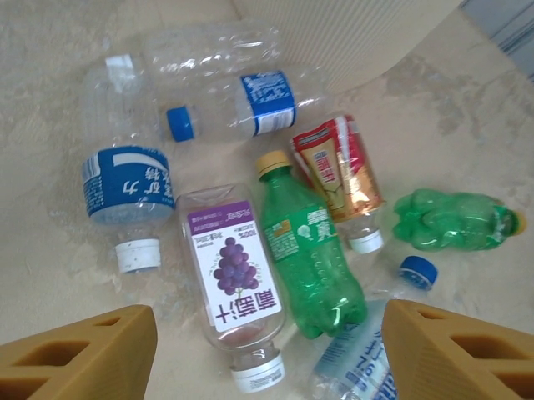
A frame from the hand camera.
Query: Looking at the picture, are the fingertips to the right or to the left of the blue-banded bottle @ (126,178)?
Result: Right
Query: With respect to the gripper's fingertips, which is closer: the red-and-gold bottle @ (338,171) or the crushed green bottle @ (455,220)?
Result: The red-and-gold bottle
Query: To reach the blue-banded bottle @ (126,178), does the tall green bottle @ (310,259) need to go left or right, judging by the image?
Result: Left
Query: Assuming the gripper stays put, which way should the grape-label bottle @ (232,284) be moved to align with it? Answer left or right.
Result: Right
